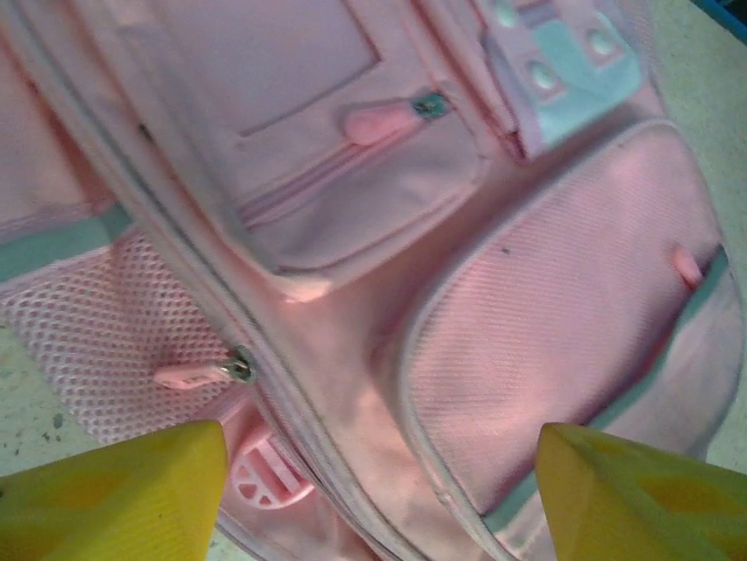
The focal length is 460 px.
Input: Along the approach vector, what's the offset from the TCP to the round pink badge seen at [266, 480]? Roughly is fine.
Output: 55mm
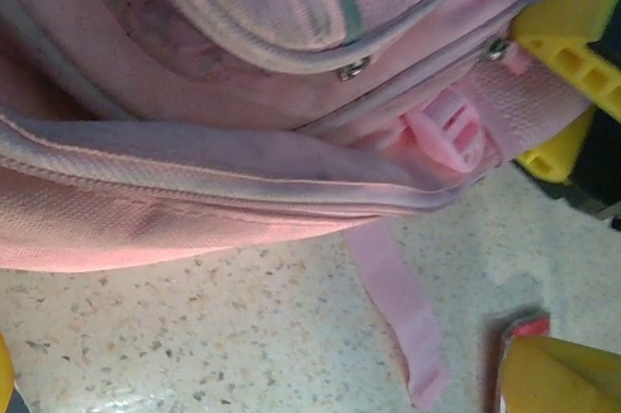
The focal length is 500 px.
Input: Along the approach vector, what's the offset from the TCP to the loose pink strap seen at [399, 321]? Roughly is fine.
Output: 112mm
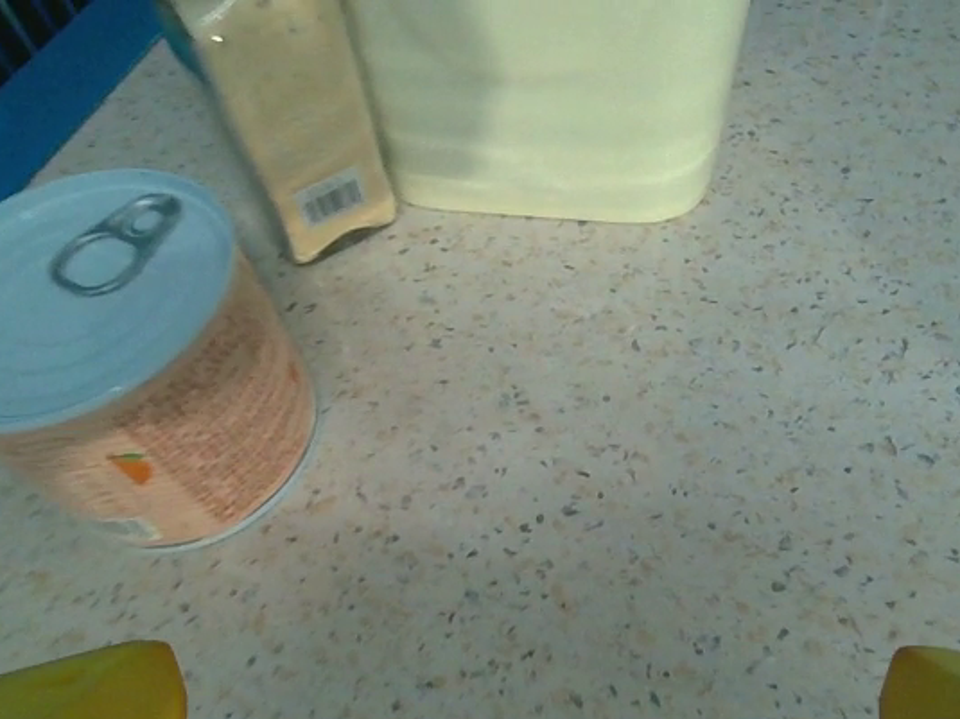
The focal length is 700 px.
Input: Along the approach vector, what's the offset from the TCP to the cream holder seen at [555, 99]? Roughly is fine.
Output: 156mm
